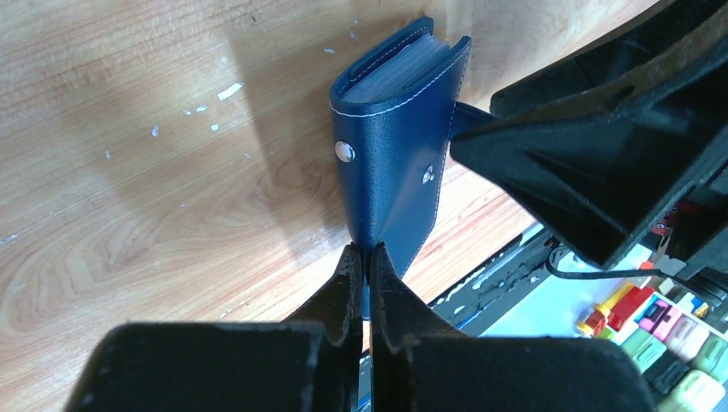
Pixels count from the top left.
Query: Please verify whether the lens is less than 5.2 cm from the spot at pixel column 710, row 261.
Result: no
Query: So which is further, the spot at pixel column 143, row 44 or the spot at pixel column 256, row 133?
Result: spot at pixel column 256, row 133
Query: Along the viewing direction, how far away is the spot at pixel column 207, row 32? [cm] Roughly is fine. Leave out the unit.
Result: 11
